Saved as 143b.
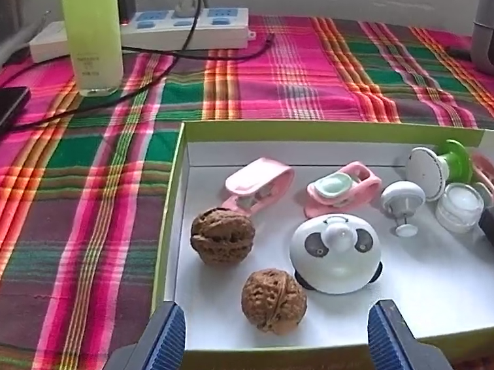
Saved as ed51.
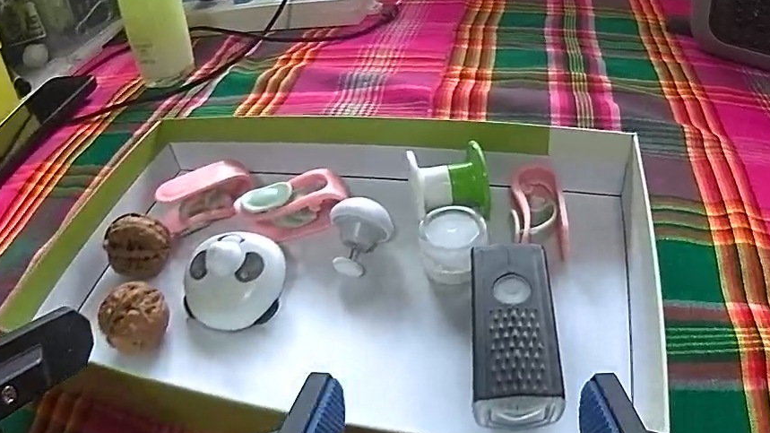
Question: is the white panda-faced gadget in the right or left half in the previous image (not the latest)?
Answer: right

